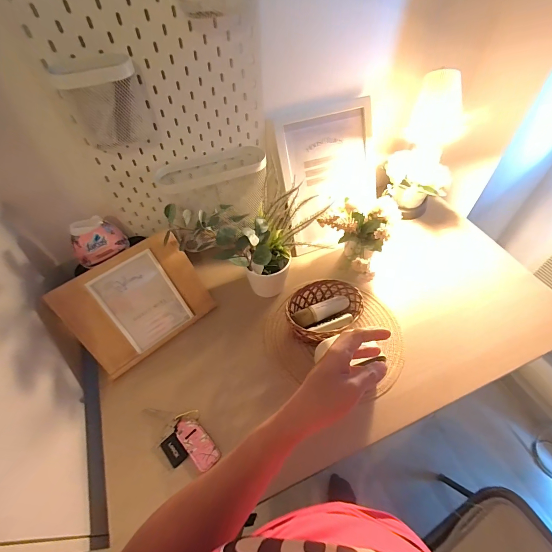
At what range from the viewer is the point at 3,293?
1.553 ft

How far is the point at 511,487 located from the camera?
104.3cm

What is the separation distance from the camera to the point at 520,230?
3.356 ft

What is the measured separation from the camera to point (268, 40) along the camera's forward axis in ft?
1.79

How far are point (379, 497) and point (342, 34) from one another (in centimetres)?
130.9

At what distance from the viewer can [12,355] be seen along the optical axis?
442 mm

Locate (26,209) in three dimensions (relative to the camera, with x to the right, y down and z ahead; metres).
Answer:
(-0.494, -0.131, 0.612)

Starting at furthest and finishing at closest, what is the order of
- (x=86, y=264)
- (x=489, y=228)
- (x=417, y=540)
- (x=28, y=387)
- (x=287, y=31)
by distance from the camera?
(x=489, y=228)
(x=86, y=264)
(x=287, y=31)
(x=28, y=387)
(x=417, y=540)

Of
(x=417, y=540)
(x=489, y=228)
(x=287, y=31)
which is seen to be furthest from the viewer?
(x=489, y=228)

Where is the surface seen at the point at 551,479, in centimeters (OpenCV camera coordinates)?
(92.4, 68.1, 103.8)

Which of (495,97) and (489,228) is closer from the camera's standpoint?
(495,97)

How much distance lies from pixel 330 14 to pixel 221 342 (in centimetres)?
66.7

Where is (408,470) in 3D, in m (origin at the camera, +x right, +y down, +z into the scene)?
(0.450, 0.663, 1.054)

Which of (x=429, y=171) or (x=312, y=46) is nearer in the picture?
(x=312, y=46)

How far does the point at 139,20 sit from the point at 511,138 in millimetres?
826

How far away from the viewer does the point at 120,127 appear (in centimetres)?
51.8

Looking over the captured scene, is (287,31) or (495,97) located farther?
(495,97)

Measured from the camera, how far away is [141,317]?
0.63 m

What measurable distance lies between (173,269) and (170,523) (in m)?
0.46

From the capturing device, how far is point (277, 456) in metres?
0.31

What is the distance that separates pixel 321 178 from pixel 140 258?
44.2 centimetres

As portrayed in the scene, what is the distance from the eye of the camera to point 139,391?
0.59 metres

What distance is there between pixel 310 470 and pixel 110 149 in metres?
0.65
